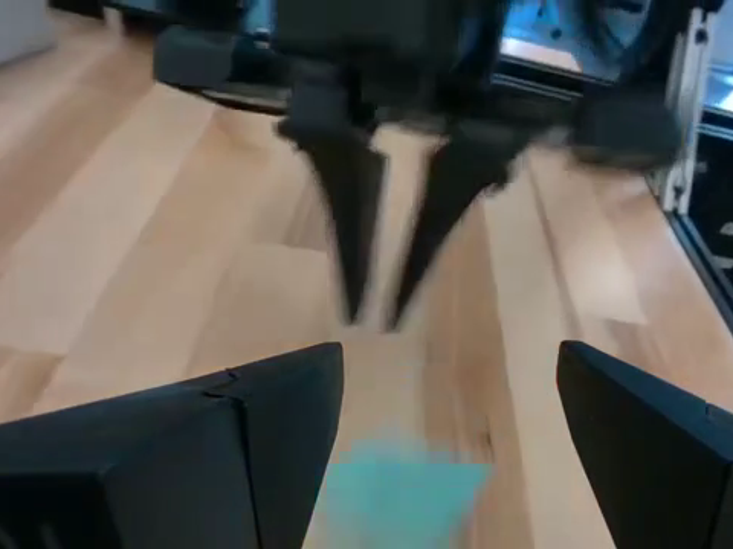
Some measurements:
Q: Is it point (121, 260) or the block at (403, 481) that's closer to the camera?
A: the block at (403, 481)
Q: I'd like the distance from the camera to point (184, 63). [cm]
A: 18.0cm
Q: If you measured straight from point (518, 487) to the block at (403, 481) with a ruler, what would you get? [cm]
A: 4.4cm
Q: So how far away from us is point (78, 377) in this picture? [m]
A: 0.186m
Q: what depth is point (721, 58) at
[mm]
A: 3265mm
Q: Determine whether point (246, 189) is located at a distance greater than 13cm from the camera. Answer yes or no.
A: yes
